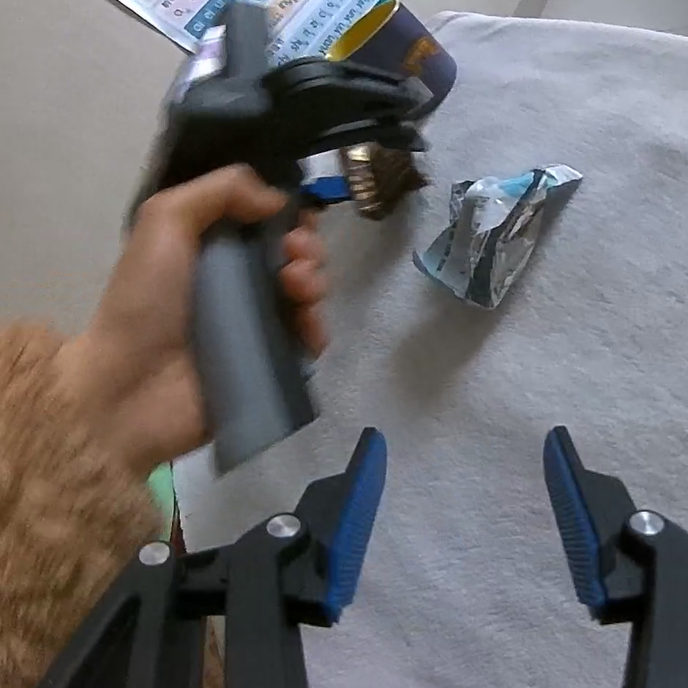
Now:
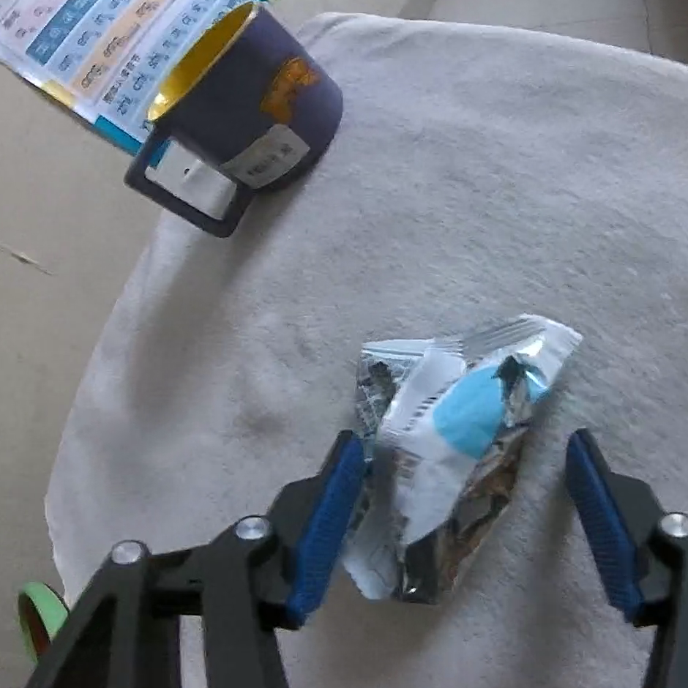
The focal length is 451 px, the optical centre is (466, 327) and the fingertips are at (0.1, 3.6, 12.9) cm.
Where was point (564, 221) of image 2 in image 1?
[583, 121]
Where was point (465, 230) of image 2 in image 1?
[527, 131]
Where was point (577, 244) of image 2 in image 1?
[588, 131]
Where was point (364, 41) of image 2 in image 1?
[472, 31]
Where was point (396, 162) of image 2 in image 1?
[491, 101]
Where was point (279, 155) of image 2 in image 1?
[412, 97]
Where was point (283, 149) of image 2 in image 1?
[415, 93]
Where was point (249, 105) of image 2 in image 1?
[395, 64]
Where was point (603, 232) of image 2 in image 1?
[603, 124]
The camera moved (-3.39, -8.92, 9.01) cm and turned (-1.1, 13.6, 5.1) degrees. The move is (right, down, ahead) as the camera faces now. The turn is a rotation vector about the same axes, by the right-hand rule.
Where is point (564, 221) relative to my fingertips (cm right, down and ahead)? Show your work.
Match in image 1: (583, 121)
Lens distortion: too large to triangulate
Depth ≈ 14.9 cm
Right of the camera = (x − centre x) × depth / focal length = (564 − 466) × 14.9 / 451 = 3.2 cm
Down from the camera = (y − centre y) × depth / focal length = (221 − 327) × 14.9 / 451 = -3.5 cm
From the fingertips = (right, down, depth) − fingertips = (3.2, -3.5, 14.9) − (0.1, 3.6, 12.9) = (3.1, -7.1, 2.0) cm
If I closed now, would that point be between the fingertips? no
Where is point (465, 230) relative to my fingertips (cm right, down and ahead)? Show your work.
Match in image 1: (527, 131)
Lens distortion: too large to triangulate
Depth ≈ 16.4 cm
Right of the camera = (x − centre x) × depth / focal length = (465 − 466) × 16.4 / 451 = 0.0 cm
Down from the camera = (y − centre y) × depth / focal length = (230 − 327) × 16.4 / 451 = -3.5 cm
From the fingertips = (right, down, depth) − fingertips = (0.0, -3.5, 16.4) − (0.1, 3.6, 12.9) = (-0.1, -7.1, 3.5) cm
If I closed now, would that point be between the fingertips? no
